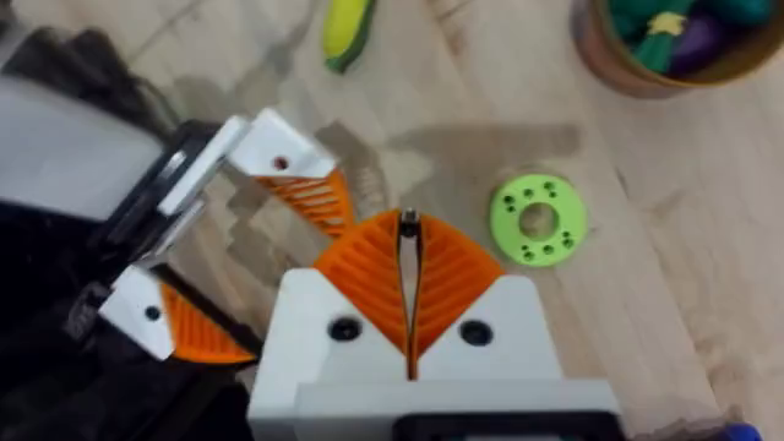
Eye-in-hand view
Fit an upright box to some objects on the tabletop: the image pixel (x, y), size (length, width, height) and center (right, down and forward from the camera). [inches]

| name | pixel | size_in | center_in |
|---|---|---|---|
| green plastic ring | [511, 200] | [3.4, 3.3, 0.8] | [5.4, 0.0, 16.8] |

